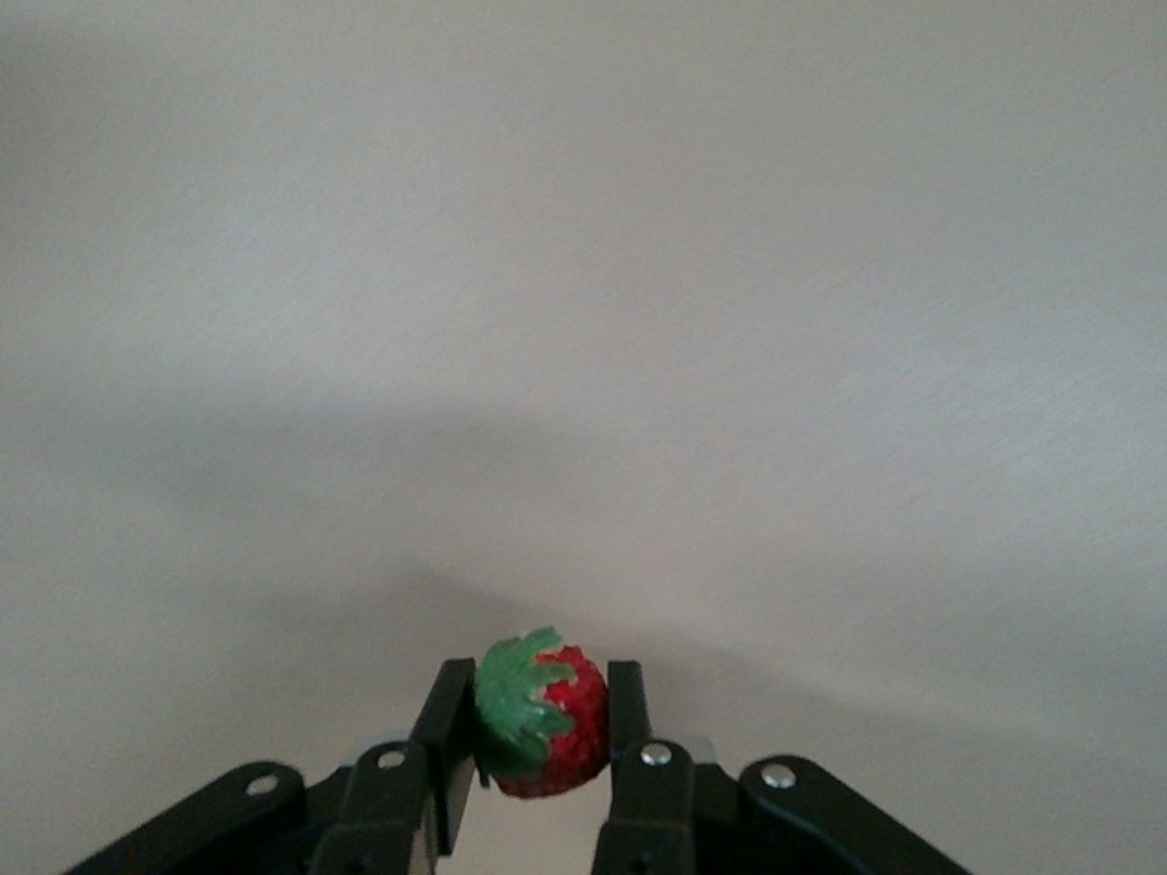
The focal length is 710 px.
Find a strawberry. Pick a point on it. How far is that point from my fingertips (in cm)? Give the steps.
Where the fingertips would meet: at (541, 697), depth ≈ 16.4 cm
Strawberry: at (540, 693), depth ≈ 13.5 cm
Forward = object depth − fingertip depth = 13.5 − 16.4 = -2.9 cm
Right of the fingertips ≈ 0.2 cm
Down from the fingertips ≈ -1.1 cm
Straight-line distance = √(forward² + right² + down²) = √((-2.9)² + 0.2² + (-1.1)²) = 3.1 cm
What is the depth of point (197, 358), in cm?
22.5
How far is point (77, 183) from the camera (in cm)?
22.8
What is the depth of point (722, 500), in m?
0.209
